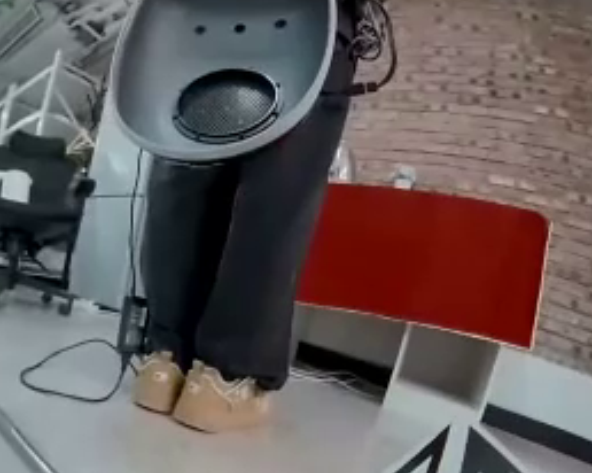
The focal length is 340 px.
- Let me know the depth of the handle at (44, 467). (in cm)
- 24.1 centimeters, roughly.
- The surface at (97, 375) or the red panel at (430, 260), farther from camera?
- I think the red panel at (430, 260).
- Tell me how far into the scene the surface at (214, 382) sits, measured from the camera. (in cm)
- The surface at (214, 382) sits about 54.9 centimeters away.
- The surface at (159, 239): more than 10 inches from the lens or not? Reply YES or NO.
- YES
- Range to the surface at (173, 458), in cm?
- 39.8 centimeters or so.
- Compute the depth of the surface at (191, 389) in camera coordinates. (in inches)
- The depth is 21.3 inches.
